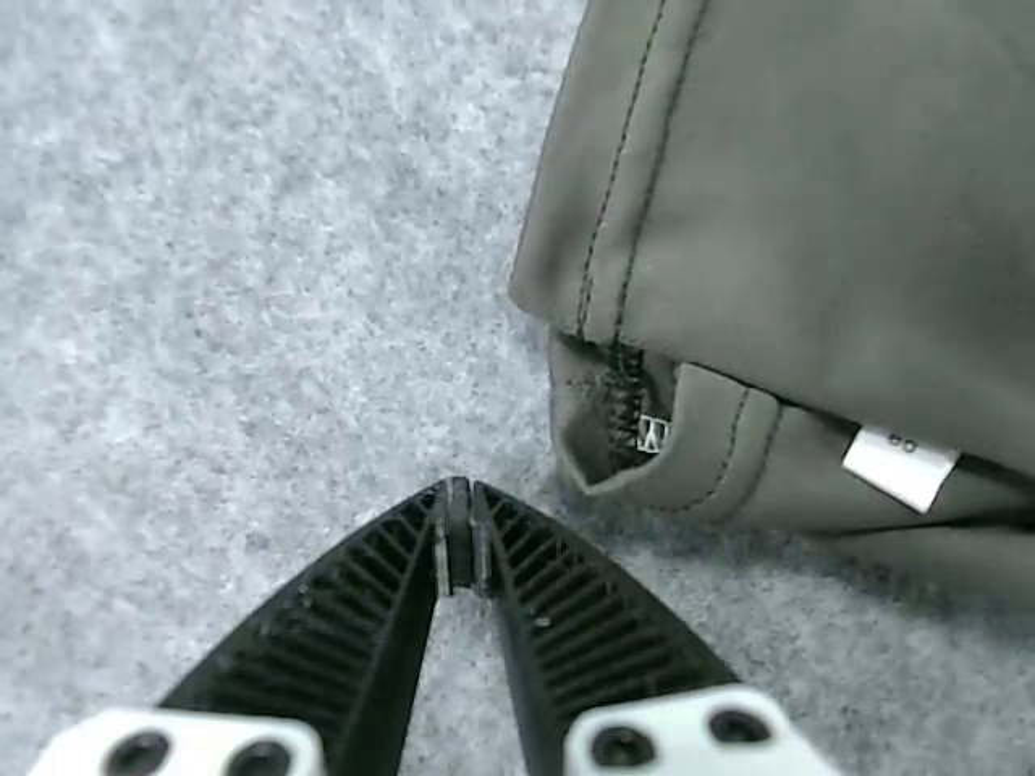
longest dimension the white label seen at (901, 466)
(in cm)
roughly 1.5 cm
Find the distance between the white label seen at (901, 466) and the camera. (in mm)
roughly 118 mm
